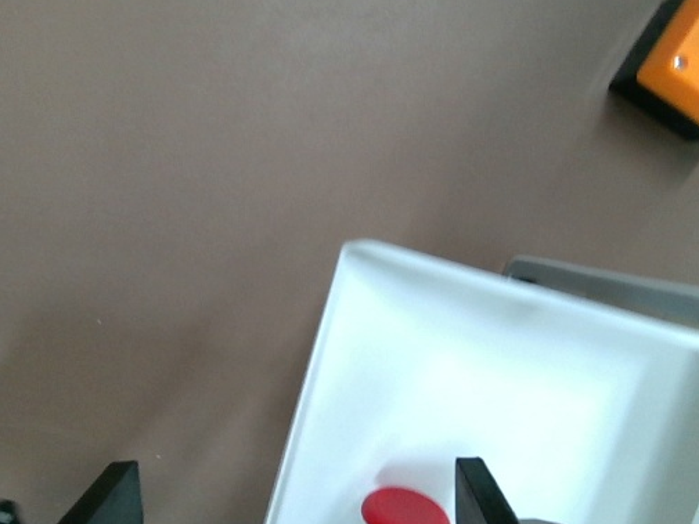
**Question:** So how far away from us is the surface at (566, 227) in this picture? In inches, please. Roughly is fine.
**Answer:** The estimated depth of the surface at (566, 227) from the camera is 16 in.

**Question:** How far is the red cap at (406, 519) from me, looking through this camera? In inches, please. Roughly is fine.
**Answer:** The camera sees the red cap at (406, 519) at a depth of 9 in.

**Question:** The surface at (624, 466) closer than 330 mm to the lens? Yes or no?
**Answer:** yes

